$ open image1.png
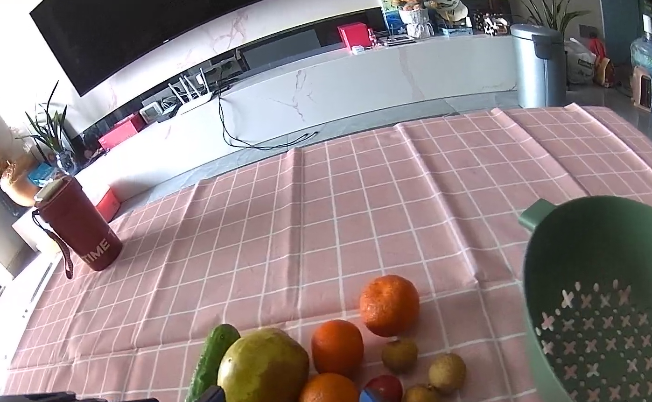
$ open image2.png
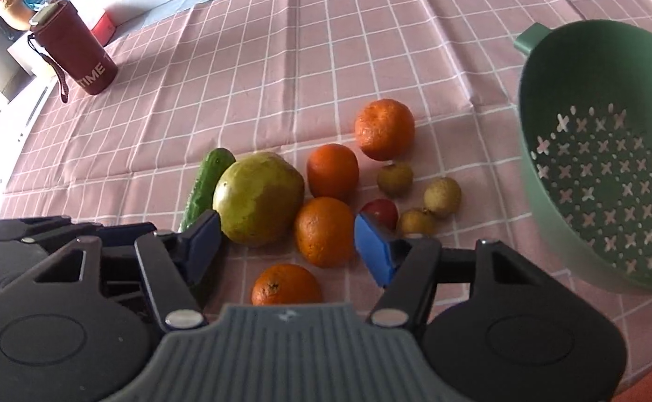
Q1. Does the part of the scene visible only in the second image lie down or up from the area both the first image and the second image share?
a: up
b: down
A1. b

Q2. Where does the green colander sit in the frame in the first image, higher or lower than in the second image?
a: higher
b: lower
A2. b

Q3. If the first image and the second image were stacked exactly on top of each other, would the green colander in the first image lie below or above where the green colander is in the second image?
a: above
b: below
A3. b

